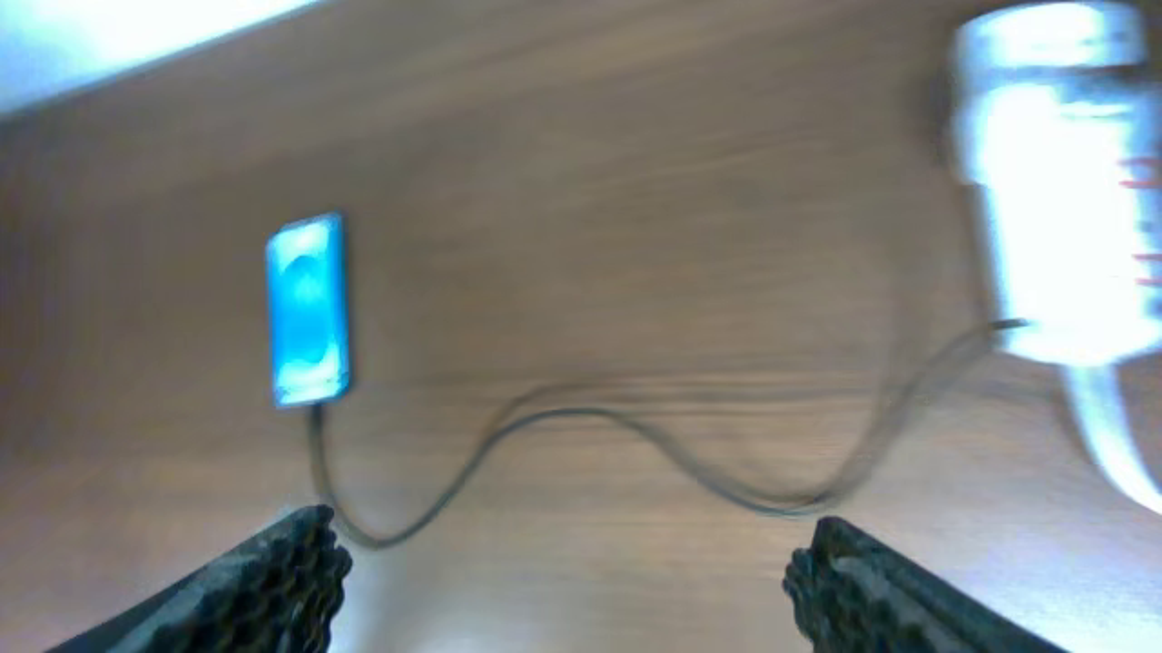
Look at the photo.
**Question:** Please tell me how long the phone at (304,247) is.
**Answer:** My estimate is 16.6 cm.

